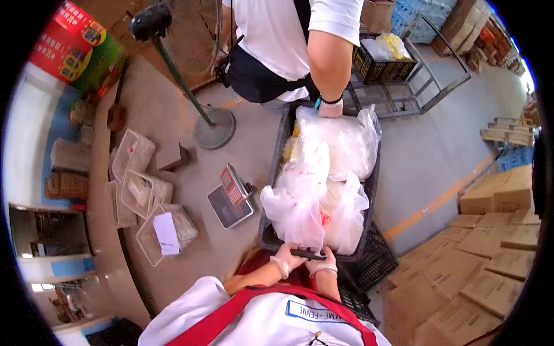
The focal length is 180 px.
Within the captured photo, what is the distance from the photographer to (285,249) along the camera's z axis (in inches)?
18.41

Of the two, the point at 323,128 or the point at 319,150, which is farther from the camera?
the point at 323,128

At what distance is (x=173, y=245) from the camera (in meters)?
1.128

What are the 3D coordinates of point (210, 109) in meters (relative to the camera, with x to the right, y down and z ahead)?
(-0.627, -0.634, 1.549)

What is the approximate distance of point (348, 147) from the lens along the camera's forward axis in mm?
511

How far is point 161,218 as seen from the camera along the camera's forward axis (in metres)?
1.188

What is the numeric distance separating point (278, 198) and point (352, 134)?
0.317 metres

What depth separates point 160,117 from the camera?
1.706 meters

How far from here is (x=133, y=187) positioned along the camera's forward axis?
1342 millimetres

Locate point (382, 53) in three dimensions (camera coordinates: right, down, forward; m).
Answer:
(0.763, -0.876, 0.870)

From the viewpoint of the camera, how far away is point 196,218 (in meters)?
1.448

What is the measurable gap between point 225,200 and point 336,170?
998 mm

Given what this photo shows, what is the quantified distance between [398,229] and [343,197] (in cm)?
200.5

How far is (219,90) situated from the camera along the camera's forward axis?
1.472 m

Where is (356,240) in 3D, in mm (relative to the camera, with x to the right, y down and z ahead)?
(241, 194, 470)

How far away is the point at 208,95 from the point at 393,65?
1.645 m

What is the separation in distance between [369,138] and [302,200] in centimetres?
31.2

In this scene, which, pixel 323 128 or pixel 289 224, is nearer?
pixel 289 224

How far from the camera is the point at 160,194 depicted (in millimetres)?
1363

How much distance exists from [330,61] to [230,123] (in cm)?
138.4
